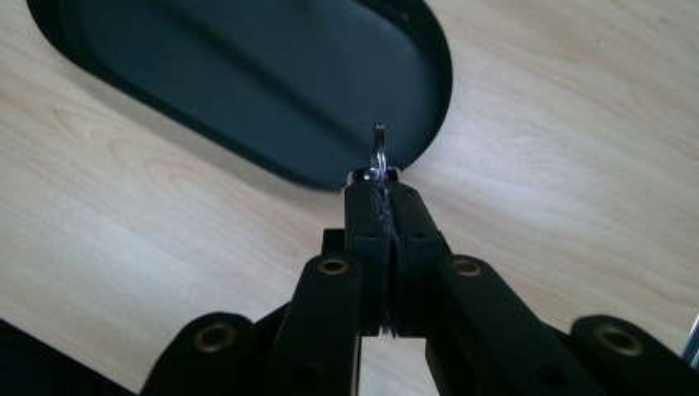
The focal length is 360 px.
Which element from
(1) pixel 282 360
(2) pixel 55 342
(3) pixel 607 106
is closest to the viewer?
(1) pixel 282 360

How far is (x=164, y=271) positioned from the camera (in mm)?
247

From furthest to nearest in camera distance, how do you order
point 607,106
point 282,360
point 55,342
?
point 607,106
point 55,342
point 282,360

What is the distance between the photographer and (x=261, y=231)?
251 millimetres

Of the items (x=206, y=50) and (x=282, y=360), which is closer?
(x=282, y=360)

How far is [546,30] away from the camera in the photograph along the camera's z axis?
270mm

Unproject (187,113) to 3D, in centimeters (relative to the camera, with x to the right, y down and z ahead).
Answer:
(-11.5, -6.0, 25.5)

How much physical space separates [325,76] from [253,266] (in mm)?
144

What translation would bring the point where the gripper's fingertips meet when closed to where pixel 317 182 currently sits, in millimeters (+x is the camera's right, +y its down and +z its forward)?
(-31, -17, 142)

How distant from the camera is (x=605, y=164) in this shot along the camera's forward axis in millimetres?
264

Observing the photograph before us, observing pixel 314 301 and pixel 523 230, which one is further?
pixel 523 230

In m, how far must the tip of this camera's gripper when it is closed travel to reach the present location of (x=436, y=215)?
0.15

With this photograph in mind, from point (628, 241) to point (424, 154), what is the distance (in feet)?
0.54

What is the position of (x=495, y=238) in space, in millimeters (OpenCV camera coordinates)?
(105, 29, 257)

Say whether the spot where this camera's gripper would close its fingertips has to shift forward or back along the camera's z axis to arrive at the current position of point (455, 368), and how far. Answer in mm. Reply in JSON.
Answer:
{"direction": "back", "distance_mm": 48}

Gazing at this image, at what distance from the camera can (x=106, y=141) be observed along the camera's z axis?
0.25 meters

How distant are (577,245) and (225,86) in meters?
0.28

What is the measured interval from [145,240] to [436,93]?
0.23m

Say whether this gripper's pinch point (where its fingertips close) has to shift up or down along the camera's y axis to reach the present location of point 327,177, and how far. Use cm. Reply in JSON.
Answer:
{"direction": "up", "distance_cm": 2.1}

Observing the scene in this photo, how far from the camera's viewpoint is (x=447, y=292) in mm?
68

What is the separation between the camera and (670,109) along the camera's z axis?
10.60 inches

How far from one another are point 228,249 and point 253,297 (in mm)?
37

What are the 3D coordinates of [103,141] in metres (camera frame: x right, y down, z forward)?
(-0.174, -0.040, 0.252)

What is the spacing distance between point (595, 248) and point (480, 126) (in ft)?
0.40

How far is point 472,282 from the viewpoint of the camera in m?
0.07

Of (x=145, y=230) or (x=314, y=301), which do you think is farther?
(x=145, y=230)

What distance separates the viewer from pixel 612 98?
268mm
